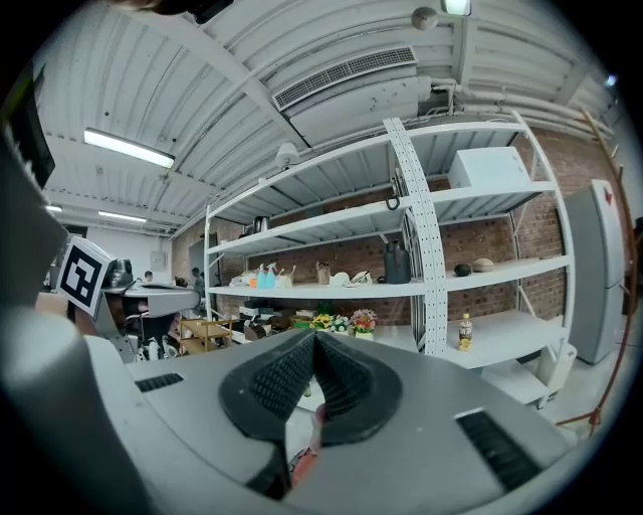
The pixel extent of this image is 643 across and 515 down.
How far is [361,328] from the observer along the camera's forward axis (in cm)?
94.5

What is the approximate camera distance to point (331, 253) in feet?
4.98

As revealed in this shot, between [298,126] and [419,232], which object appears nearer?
[419,232]

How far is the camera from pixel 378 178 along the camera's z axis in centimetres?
116.8

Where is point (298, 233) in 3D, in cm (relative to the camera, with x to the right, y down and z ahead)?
(-14.1, -18.1, 118.9)

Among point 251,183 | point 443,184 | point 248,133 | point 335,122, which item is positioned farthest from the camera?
point 251,183

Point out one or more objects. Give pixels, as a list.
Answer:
- red vacuum cleaner [301, 463]

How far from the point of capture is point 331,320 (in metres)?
1.08

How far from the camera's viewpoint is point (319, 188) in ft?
4.27

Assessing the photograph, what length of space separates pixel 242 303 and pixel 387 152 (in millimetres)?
2466

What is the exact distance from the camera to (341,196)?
143.1cm

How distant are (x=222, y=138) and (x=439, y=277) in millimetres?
2558

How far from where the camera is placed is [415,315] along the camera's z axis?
1.07 metres

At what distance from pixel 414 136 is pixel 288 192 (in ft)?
3.46

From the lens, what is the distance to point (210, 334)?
1.04 metres

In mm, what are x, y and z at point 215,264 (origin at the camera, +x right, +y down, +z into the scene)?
(-1287, 92, 1738)

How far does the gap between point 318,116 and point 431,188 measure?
124.3 cm
